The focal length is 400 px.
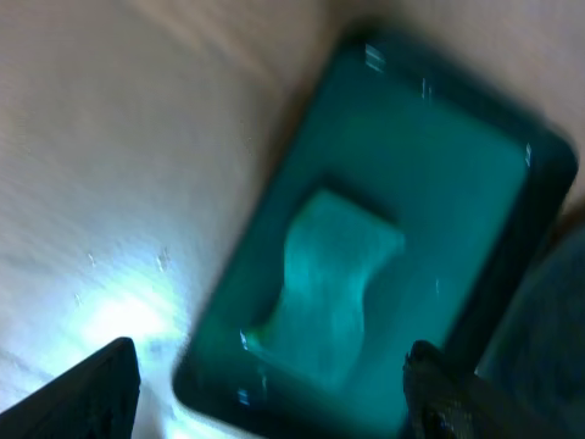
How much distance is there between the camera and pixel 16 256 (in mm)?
253

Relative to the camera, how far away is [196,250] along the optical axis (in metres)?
0.274

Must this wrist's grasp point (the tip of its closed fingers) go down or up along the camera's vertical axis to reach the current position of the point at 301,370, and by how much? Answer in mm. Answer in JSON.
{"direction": "down", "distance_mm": 65}

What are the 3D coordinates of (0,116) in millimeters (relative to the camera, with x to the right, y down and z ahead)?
(-190, -67, 246)

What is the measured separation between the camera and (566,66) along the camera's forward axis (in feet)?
1.029

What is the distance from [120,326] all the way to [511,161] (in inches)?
12.25

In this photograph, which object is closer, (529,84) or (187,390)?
(187,390)

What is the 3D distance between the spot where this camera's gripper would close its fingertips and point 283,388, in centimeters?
21.3

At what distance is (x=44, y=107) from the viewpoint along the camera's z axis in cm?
25.0

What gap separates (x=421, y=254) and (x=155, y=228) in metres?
0.194

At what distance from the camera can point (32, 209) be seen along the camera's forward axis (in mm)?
253

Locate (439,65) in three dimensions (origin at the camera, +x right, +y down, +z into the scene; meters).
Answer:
(0.105, -0.111, 0.289)

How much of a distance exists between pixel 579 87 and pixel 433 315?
0.211 metres

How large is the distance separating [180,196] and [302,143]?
9.2 centimetres

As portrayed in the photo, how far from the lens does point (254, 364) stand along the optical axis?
0.930ft

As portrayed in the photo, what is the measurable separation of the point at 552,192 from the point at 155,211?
0.906 ft

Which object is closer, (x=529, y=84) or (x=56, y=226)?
(x=56, y=226)

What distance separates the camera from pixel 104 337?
26.7cm

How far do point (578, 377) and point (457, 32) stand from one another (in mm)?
292

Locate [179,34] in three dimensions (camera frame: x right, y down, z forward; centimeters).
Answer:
(-7.6, -12.4, 26.2)

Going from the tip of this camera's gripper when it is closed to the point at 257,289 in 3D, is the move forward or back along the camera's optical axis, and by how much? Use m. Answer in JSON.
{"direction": "forward", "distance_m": 0.185}

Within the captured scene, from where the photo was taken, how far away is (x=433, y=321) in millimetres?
306

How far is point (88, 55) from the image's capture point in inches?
9.95

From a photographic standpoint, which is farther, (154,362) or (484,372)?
(484,372)

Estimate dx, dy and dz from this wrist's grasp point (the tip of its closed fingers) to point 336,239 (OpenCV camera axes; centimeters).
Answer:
(3.4, -2.1, 16.7)
